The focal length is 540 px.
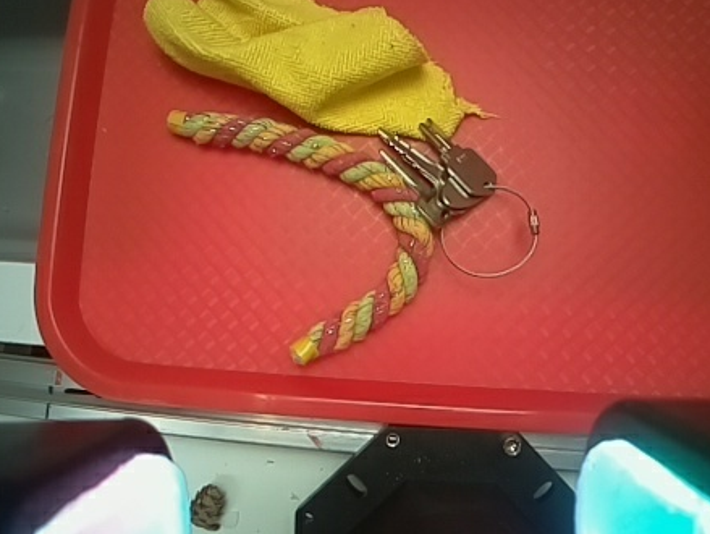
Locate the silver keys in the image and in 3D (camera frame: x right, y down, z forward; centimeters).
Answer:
(450, 173), at (4.9, -4.8, 27.3)

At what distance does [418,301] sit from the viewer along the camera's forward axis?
0.279 meters

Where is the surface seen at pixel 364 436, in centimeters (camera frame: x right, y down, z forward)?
(0.5, 8.7, 27.5)

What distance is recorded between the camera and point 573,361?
27.2 centimetres

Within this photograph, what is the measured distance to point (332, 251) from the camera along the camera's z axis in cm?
28.3

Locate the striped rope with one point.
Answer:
[406,277]

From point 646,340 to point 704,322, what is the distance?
0.033 meters

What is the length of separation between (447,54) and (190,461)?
0.259 meters

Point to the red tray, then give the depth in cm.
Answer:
(650, 107), 27.9 cm

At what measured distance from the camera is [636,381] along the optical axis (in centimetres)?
26.9

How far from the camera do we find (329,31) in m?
0.262

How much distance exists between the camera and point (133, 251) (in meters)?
0.289

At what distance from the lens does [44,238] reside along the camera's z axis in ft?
0.925

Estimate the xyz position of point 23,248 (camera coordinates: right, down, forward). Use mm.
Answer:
(-192, -11, 304)

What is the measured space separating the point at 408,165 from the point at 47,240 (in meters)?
0.195

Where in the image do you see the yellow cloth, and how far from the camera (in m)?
(306, 46), 0.260 m

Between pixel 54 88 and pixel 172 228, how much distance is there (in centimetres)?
12.3

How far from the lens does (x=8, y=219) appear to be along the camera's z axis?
308 mm
